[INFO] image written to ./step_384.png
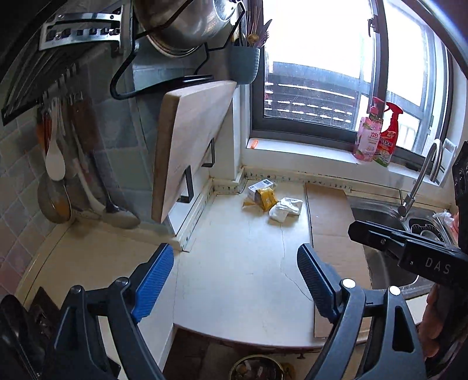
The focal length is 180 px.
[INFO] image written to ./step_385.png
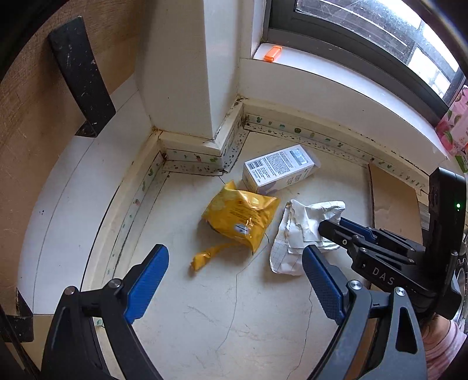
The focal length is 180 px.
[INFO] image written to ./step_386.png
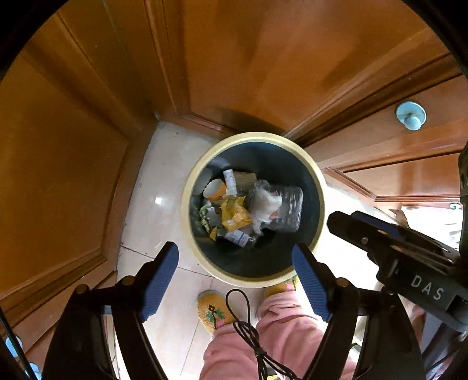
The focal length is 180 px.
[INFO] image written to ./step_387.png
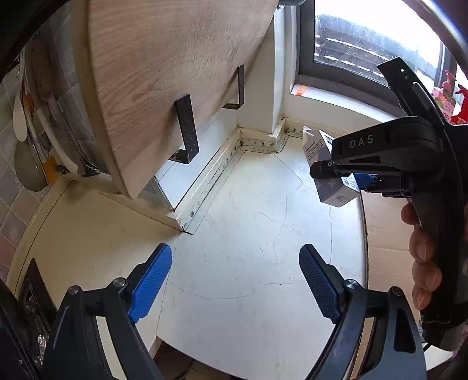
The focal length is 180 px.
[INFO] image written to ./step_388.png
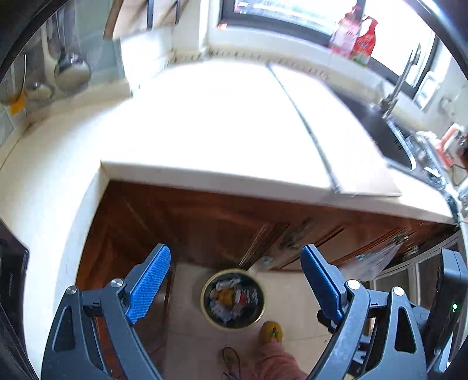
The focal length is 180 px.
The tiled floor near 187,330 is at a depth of 63.9cm.
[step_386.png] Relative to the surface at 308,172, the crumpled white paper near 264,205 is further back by 5.5cm.
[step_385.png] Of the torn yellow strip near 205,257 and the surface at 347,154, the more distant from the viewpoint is the surface at 347,154.
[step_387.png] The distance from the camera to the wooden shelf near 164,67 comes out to 9.2cm.
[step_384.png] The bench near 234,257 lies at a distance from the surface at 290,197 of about 29.0cm.
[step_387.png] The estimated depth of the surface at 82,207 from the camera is 34.5cm.
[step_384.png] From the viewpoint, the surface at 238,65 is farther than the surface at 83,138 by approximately 11.8cm.
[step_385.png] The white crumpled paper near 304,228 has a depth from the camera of 18.1cm.
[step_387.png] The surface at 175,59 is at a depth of 9.5cm.
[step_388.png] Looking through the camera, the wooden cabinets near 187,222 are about 37.2cm away.
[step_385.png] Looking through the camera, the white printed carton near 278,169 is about 20.1cm away.
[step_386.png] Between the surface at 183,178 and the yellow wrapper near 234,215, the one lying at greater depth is the surface at 183,178.
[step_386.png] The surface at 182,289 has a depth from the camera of 42.9cm.
